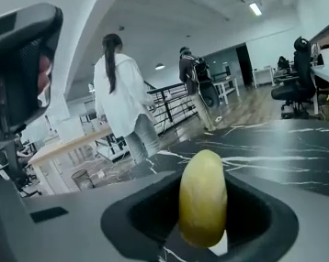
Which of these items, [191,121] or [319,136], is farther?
[191,121]

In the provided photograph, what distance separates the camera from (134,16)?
3.122m

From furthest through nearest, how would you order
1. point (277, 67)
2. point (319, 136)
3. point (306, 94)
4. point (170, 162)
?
point (277, 67), point (306, 94), point (170, 162), point (319, 136)

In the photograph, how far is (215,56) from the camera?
471.3cm

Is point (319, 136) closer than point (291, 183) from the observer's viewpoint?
No

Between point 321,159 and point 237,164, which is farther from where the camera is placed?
point 237,164

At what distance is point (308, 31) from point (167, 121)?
5049 millimetres

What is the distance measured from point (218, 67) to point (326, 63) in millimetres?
4457

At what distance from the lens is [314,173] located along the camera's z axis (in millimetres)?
171

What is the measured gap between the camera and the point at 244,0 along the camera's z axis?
2.160 m

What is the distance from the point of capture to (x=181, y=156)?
0.480 metres

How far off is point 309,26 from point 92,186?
5.935 m

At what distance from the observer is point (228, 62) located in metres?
4.563

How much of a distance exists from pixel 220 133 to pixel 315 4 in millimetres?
3551

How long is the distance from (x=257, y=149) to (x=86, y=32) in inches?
98.86

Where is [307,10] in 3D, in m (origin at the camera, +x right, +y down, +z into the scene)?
(3.399, -2.961, 1.396)

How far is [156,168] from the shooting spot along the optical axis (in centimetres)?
46.5

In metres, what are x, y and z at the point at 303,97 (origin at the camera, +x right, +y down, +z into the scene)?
(1.659, -0.342, 1.099)

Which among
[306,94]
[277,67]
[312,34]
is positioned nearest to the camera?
[306,94]

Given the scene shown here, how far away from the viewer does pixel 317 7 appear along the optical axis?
0.884 meters

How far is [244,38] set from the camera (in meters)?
3.916

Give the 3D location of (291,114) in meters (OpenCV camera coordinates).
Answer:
(1.816, -0.174, 1.457)

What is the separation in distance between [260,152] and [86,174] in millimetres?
2298
